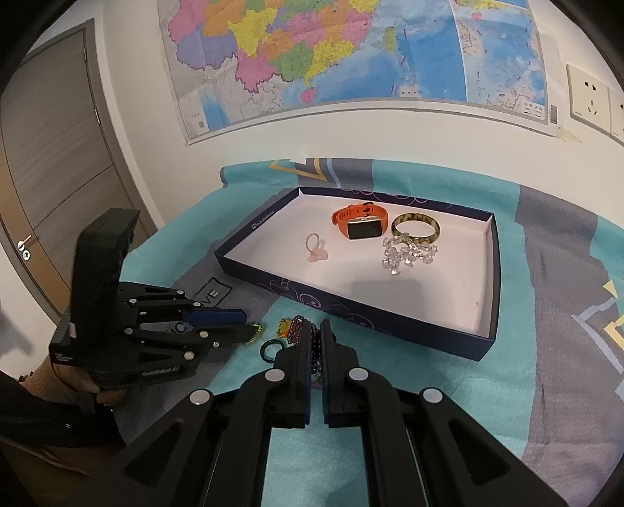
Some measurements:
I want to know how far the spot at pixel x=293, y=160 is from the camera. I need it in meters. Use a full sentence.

The spot at pixel x=293, y=160 is at a depth of 0.469 meters.

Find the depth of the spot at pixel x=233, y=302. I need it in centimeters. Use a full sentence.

The depth of the spot at pixel x=233, y=302 is 25.0 centimeters.

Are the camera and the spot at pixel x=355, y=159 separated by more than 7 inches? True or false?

true

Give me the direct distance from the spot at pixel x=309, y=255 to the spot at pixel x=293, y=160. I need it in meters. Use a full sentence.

A string stretched from the spot at pixel x=309, y=255 to the spot at pixel x=293, y=160 would measure 0.288 meters.

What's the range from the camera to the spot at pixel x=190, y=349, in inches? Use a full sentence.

The spot at pixel x=190, y=349 lies at roughly 5.8 inches from the camera.

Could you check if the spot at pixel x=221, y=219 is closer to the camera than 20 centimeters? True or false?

false

